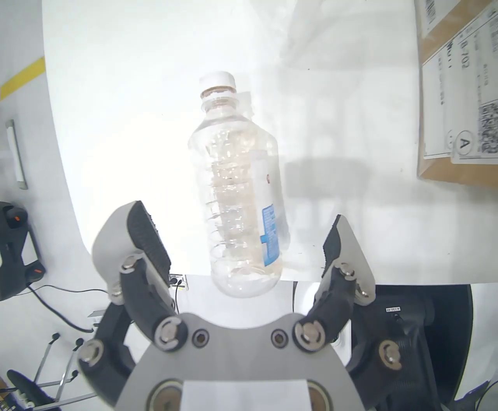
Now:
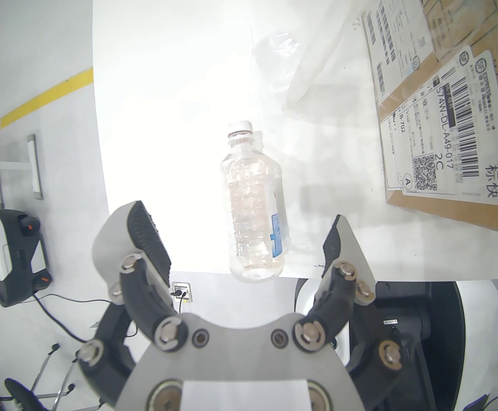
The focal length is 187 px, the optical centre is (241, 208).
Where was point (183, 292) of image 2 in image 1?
[178, 280]
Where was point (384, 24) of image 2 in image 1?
out of view
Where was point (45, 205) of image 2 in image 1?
[31, 195]
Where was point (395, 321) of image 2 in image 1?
[398, 309]
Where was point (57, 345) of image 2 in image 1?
[57, 335]
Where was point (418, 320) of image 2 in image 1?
[422, 307]
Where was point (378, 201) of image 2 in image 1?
[406, 177]
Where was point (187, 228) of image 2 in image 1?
[162, 219]
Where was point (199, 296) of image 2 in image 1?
[195, 283]
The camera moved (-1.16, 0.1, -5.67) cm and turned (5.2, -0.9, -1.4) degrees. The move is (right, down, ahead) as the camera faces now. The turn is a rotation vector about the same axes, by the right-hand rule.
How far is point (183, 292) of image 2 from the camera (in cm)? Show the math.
Match in image 1: (178, 280)
Lens distortion: small
With the camera's turn undone = (178, 280) rotated by (-5.2, 0.9, 1.4) degrees = (177, 298)
Disparity in x = 177 − 183 = -6 px, too small to triangulate
Depth ≈ 103.6 cm
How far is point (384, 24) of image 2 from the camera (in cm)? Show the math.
Match in image 1: out of view, so can't triangulate
Depth ≈ 15.2 cm
